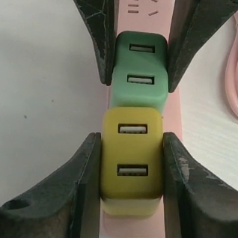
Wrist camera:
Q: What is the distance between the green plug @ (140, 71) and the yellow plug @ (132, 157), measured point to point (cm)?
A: 4.1 cm.
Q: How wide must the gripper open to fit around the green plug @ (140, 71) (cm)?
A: 2.4 cm.
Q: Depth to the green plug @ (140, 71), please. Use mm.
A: 148 mm.
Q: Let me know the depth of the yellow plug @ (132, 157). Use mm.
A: 129 mm.
